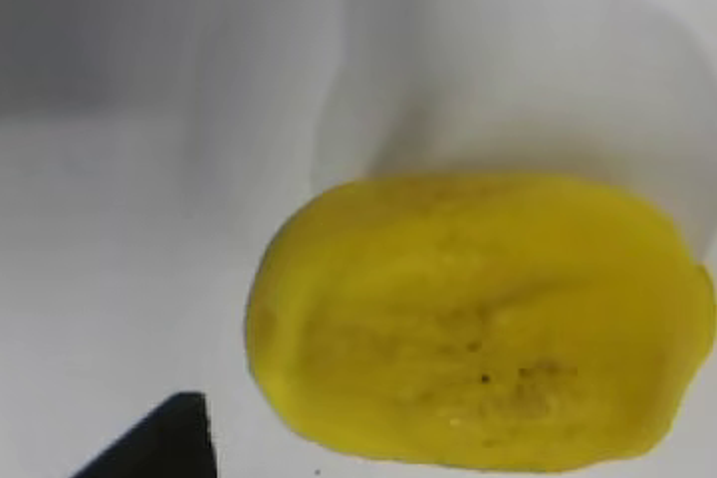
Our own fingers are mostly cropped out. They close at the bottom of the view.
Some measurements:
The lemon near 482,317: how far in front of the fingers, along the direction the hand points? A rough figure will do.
I'd say 1 cm.

